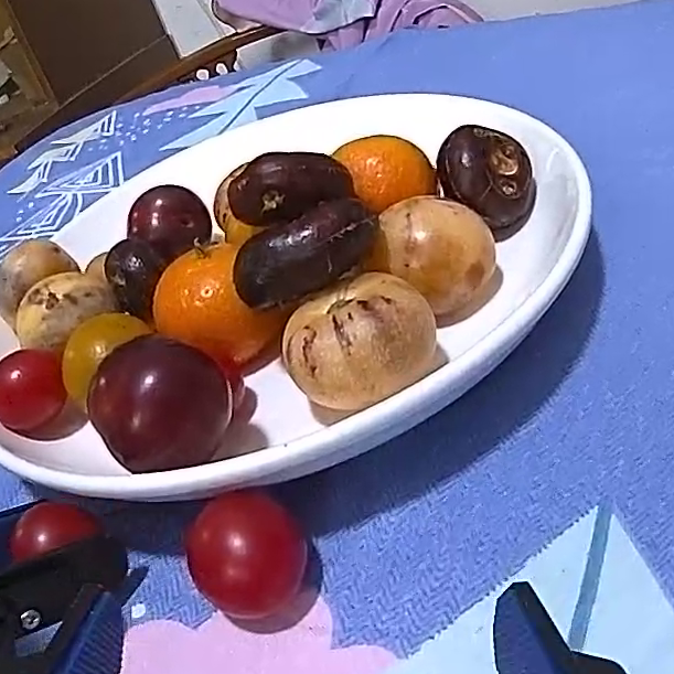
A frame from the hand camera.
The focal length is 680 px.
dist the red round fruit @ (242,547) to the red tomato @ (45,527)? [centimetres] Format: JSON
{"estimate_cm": 6.2}
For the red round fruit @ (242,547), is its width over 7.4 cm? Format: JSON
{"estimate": false}
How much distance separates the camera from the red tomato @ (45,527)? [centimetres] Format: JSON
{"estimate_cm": 18.2}
